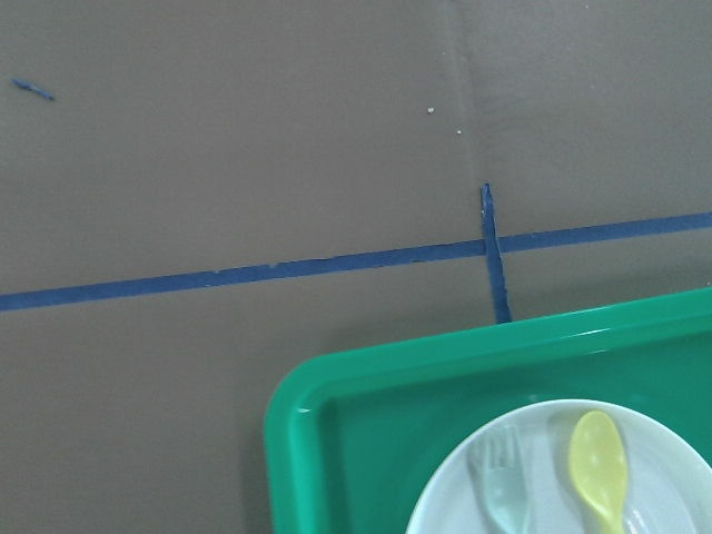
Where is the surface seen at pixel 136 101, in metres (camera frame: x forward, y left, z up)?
(0.320, 0.136, 0.104)

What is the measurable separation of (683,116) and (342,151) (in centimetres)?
22.2

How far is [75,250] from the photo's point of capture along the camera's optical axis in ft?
0.993

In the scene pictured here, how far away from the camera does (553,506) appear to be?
11.01 inches

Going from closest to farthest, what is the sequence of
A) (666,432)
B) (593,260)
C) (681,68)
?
(666,432) → (593,260) → (681,68)

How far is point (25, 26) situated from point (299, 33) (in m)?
0.174

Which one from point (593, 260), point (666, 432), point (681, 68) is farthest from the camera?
point (681, 68)

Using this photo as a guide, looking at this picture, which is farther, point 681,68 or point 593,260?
point 681,68

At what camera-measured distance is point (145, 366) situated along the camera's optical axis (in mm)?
293

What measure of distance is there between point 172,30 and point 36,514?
0.963 ft

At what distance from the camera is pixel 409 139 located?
322 mm

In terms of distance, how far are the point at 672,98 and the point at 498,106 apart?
0.378ft

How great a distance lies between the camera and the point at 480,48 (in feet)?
1.097

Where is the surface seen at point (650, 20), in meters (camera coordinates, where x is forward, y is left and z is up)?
(0.343, -0.196, 0.167)

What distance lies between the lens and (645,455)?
0.282m

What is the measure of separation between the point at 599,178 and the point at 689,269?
7.7 cm

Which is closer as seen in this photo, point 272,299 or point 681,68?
point 272,299

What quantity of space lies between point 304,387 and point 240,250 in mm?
94

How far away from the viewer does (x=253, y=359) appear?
0.969 feet

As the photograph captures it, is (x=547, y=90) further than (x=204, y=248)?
Yes

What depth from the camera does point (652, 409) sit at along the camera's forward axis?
0.298 metres

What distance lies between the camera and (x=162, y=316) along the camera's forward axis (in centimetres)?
29.8

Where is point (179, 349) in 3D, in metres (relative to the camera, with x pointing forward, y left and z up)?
(0.295, 0.101, -0.045)
